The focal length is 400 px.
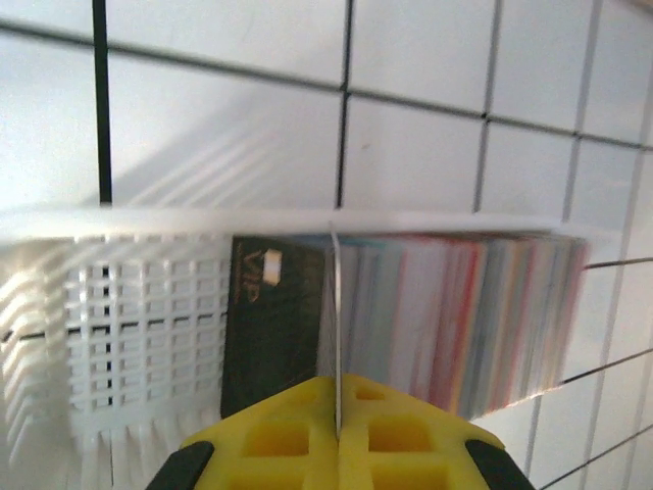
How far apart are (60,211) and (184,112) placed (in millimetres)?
56

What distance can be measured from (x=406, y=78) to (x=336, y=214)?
7.9 centimetres

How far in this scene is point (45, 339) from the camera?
0.142 m

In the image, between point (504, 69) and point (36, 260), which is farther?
point (504, 69)

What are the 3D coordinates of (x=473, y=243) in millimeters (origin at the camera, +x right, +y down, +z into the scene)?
(62, -2, 168)

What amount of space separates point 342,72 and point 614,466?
1.610 feet

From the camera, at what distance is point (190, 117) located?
0.508 ft

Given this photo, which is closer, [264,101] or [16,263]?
[16,263]

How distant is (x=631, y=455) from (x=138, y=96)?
574 millimetres

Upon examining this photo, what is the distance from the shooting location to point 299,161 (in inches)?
7.12

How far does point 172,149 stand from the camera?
15.4 cm

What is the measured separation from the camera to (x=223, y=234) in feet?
0.551

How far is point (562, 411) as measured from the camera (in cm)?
34.5

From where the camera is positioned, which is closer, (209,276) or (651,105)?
(209,276)

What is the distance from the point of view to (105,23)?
0.447 ft

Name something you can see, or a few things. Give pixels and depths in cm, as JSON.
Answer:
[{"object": "packed credit cards", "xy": [459, 316], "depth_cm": 16.8}, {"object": "white tray", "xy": [133, 337], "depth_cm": 15.6}]

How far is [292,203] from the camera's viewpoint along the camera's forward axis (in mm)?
182

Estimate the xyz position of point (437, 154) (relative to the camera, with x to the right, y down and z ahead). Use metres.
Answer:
(0.061, -0.052, 0.222)
